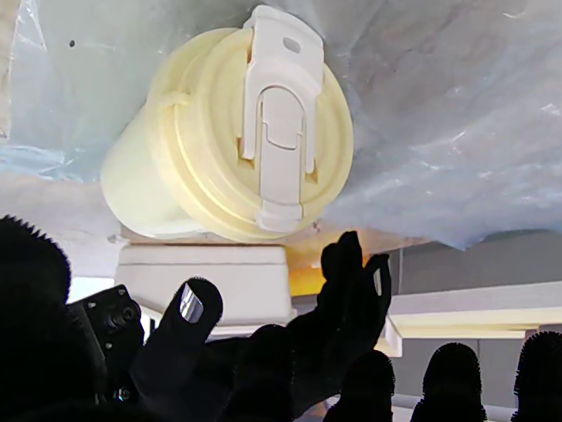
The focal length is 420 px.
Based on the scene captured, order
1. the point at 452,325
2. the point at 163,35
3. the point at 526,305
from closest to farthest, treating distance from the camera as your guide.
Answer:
the point at 163,35, the point at 526,305, the point at 452,325

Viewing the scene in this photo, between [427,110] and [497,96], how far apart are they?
0.132 ft

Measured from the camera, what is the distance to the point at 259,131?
0.164 metres

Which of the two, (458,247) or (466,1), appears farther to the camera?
(458,247)

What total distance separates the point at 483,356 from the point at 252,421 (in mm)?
532

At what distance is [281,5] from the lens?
0.586ft

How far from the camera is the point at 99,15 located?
17.6cm

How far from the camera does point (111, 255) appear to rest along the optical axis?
70.1 centimetres

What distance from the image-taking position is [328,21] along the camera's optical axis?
0.183 m

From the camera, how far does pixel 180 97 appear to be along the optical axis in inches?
6.13

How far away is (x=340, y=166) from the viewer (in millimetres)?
186

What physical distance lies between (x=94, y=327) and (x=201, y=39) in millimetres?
192

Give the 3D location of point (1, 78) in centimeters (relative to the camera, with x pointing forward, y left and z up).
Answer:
(23.8, 14.0, 6.7)

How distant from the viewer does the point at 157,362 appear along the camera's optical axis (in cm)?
20.7

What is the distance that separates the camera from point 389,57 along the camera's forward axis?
0.203 metres

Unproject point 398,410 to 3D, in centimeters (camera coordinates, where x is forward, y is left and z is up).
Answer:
(62.4, -18.4, -31.1)

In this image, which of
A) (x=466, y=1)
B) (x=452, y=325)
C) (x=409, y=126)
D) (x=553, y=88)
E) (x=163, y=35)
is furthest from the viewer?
(x=452, y=325)

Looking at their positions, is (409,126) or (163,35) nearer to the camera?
(163,35)

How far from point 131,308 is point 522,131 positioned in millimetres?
285

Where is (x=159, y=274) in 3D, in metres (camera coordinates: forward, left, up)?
(0.619, 0.168, -0.091)

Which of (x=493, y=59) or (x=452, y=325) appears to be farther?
(x=452, y=325)

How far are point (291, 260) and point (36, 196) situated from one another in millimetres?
458

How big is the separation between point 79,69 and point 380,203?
12.59 inches
